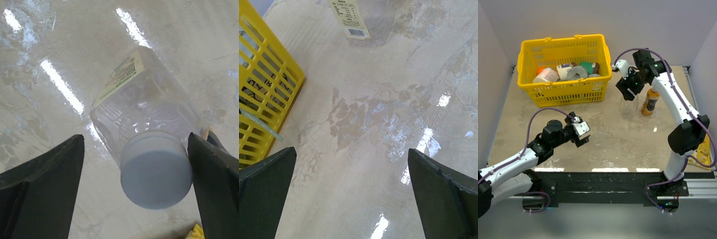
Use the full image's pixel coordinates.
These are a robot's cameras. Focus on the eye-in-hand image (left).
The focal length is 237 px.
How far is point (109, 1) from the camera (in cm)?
31.1
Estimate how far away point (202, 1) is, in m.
0.320
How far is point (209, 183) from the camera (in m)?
0.106
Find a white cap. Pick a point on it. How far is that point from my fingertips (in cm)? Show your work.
Where the fingertips would meet: at (135, 138), depth ≈ 14.9 cm
White cap: at (155, 169), depth ≈ 12.8 cm
Ahead = object depth - fingertip depth = 12.8 - 14.9 = -2.1 cm
Right of the fingertips ≈ 1.1 cm
Down from the fingertips ≈ 1.5 cm
Distance = √(ahead² + right² + down²) = √((-2.1)² + 1.1² + 1.5²) = 2.8 cm
